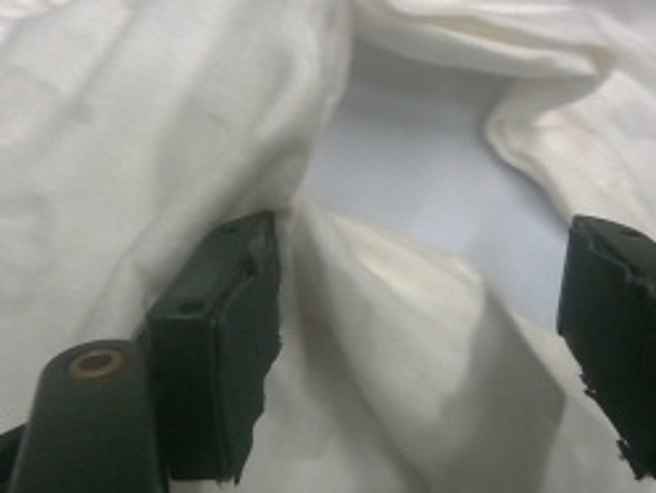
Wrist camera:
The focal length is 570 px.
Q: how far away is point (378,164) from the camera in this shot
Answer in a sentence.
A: The z-distance from the camera to point (378,164) is 13.8 cm.
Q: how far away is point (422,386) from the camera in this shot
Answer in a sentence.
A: The z-distance from the camera to point (422,386) is 11.3 cm.
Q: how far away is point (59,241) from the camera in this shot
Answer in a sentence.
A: The z-distance from the camera to point (59,241) is 10.0 cm.
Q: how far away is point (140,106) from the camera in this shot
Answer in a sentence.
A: The z-distance from the camera to point (140,106) is 10.3 cm.
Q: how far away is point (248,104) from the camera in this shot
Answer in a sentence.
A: The z-distance from the camera to point (248,104) is 10.4 cm.
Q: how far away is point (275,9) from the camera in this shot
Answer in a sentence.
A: The z-distance from the camera to point (275,9) is 10.9 cm.
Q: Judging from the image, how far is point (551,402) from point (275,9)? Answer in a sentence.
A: The segment joining point (551,402) and point (275,9) has a length of 9.7 cm.
